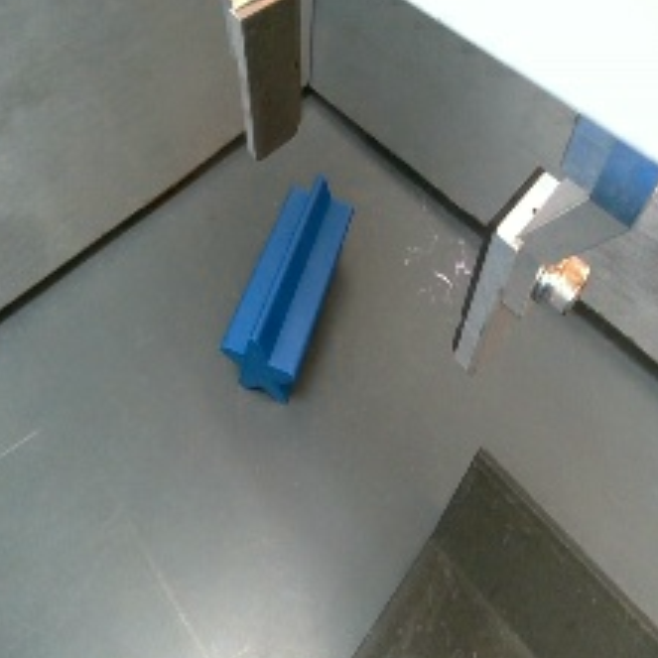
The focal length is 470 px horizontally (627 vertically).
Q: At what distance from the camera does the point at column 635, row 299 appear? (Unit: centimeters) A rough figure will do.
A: It's about 27 centimeters away.
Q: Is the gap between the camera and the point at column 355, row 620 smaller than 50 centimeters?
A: Yes
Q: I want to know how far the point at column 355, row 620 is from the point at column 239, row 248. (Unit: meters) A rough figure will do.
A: Roughly 0.19 meters.
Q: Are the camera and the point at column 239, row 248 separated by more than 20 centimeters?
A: Yes
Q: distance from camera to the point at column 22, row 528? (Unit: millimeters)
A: Maybe 232 millimeters.
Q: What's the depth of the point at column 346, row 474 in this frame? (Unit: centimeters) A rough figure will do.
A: I'd estimate 24 centimeters.
